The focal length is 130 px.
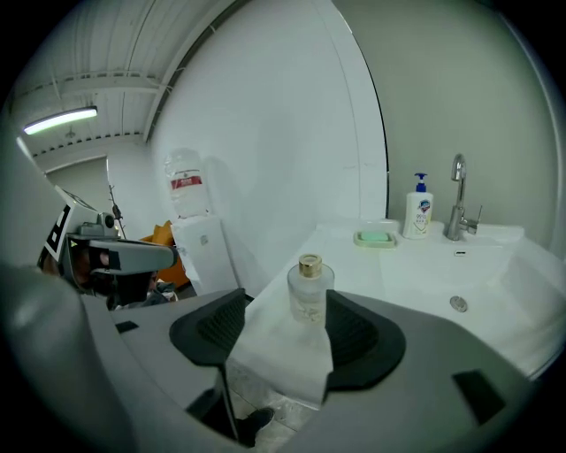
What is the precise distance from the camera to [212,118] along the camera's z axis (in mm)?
688

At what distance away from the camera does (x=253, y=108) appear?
527 millimetres

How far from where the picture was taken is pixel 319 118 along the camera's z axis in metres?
0.406

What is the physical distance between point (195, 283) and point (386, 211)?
1190 millimetres

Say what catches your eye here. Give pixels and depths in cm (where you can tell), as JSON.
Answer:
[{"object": "white sink counter", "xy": [416, 275]}, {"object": "faucet", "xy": [457, 208]}, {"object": "small clear glass bottle", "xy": [309, 291]}, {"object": "soap dispenser", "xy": [420, 206]}, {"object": "water dispenser", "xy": [199, 243]}, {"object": "green soap dish", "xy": [376, 236], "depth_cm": 35.1}]

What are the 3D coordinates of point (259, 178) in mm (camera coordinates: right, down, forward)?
(-119, -233, 629)

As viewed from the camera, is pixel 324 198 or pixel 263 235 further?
pixel 263 235

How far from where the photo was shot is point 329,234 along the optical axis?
0.462 m

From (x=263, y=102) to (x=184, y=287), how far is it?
183.6 cm

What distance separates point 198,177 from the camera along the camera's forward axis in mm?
753

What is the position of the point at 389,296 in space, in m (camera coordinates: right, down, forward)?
(0.194, 0.130, 0.189)

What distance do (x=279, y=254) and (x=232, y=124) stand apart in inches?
30.82

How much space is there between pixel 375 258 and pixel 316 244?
0.167 meters

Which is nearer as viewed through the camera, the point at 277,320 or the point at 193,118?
the point at 277,320

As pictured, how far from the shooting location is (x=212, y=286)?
2.779 ft

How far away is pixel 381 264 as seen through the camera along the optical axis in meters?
0.275

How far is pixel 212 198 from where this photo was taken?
90.0cm

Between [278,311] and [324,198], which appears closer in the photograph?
[278,311]
